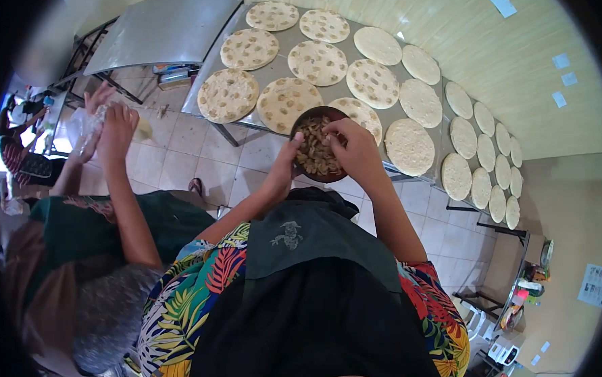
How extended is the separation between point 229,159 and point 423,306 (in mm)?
1343

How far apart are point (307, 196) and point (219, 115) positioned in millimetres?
363

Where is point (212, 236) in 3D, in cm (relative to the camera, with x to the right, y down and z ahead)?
(-15.7, 8.2, 33.6)

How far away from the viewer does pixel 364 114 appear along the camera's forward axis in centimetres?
61.6

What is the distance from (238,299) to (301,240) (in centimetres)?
10.3

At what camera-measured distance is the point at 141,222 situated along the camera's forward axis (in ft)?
0.999

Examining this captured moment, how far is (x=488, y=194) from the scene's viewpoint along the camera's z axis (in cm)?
72.3

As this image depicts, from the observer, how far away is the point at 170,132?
4.277 ft

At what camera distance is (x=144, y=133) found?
13.70 inches

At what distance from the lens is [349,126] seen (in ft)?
1.033

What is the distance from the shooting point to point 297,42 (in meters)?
0.637

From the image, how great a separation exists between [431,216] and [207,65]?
1757mm

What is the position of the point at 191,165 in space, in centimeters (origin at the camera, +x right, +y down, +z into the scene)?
(-76.0, -16.5, 130.2)

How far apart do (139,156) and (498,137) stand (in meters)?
2.445

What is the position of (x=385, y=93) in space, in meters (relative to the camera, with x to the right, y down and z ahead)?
(0.290, -0.333, 0.623)

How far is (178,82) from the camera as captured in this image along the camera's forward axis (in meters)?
1.227

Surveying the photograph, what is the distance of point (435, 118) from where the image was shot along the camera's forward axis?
64.0cm
